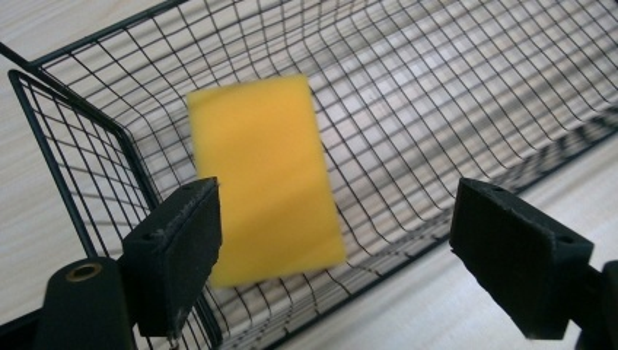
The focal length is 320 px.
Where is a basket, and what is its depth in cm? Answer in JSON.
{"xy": [464, 88], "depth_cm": 21.6}
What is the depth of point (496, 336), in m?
0.18
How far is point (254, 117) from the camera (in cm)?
17.2
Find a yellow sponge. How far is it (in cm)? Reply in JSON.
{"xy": [254, 126], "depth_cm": 17.1}
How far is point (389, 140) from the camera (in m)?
0.21
